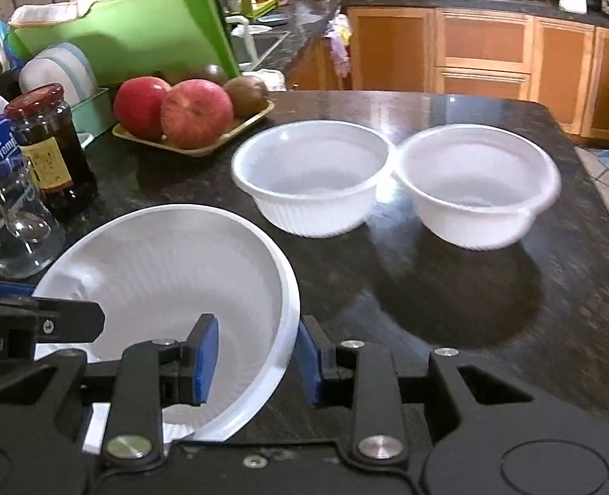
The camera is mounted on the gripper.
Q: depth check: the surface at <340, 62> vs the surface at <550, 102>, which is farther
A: surface at <550, 102>
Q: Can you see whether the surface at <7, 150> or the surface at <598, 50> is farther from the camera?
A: surface at <598, 50>
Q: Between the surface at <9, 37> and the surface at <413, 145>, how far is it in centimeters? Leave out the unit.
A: 74
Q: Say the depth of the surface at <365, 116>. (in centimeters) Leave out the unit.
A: 52
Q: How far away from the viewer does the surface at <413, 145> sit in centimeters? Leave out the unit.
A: 35
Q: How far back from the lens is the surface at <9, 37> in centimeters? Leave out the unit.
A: 58
